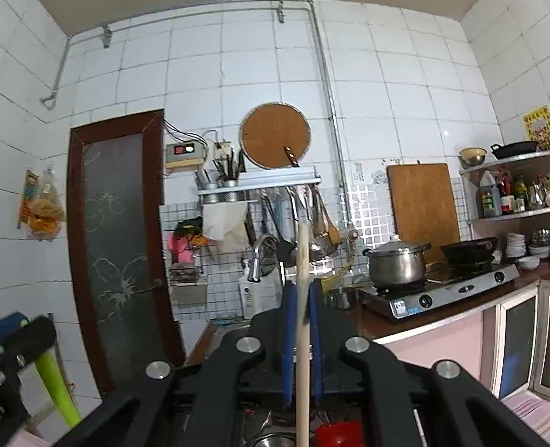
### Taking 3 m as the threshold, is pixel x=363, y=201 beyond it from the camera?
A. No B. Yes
A.

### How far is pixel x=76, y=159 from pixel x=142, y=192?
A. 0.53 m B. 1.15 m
A.

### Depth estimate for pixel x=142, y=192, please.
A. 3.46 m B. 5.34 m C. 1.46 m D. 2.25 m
C.

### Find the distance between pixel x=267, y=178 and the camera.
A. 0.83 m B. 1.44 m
B.

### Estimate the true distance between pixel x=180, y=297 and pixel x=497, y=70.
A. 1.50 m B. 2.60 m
B.

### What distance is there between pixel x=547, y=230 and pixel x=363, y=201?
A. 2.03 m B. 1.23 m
B.

